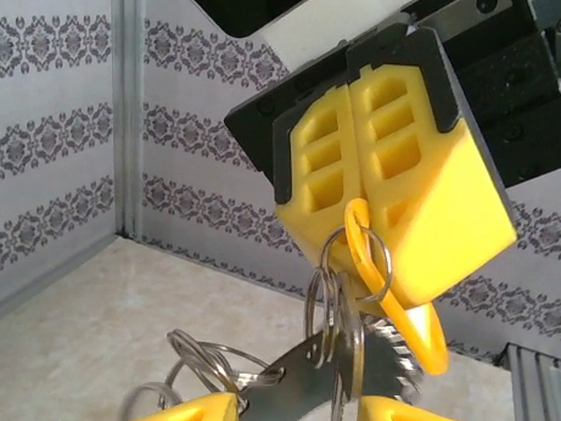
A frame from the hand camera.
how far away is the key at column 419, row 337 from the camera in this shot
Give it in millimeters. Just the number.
100
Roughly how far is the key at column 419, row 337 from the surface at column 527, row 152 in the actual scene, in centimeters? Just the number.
8.7
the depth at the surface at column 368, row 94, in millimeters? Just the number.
127
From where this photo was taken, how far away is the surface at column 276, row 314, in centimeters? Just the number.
75.4
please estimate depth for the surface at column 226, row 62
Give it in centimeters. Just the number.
77.0
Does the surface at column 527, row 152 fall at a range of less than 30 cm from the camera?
Yes
